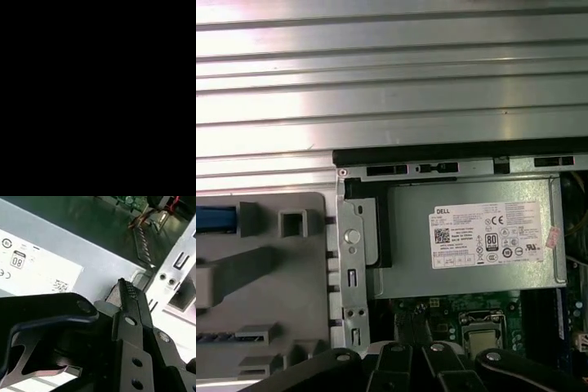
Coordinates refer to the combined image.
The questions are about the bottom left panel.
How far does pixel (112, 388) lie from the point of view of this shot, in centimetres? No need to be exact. around 8 centimetres
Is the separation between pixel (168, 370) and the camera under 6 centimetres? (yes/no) no
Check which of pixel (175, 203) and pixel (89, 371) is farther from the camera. pixel (175, 203)
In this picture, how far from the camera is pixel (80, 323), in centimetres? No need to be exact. around 11 centimetres
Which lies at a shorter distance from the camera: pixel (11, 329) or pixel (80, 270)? pixel (11, 329)
